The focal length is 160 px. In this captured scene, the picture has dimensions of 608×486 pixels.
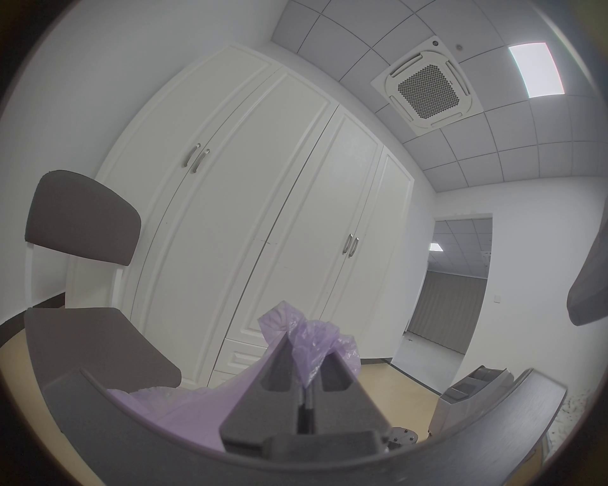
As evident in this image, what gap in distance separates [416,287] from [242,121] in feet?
9.10

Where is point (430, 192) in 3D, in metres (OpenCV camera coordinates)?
(2.124, -0.855, 2.267)

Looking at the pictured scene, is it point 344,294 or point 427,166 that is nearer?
point 344,294

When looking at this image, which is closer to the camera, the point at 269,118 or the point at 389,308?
the point at 269,118

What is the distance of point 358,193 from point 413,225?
1.69 meters

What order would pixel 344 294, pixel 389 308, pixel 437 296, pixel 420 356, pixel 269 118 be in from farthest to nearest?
pixel 437 296
pixel 420 356
pixel 389 308
pixel 344 294
pixel 269 118

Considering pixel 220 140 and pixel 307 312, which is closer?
pixel 220 140

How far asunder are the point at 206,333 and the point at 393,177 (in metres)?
1.35

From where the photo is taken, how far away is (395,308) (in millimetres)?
1921

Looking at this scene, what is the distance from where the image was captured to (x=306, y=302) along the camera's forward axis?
73.6 centimetres

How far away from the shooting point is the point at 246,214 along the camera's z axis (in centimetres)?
61.3

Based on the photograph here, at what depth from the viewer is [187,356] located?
51.3 cm

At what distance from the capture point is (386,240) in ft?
3.12

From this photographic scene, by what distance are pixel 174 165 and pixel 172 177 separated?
0.05 m

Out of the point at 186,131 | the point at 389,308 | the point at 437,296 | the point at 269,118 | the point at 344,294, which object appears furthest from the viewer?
the point at 437,296

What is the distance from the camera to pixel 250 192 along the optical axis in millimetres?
614

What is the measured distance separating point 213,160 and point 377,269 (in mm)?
1003

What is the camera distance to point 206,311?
55.6cm

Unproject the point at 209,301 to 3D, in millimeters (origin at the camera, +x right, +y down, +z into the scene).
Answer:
(-366, 223, 562)

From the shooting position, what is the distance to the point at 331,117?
762 millimetres

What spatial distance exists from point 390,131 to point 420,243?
164.8 cm

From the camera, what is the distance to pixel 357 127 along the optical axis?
0.84 metres

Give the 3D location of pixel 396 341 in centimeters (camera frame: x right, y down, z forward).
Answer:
(136.2, 144.7, 200.4)
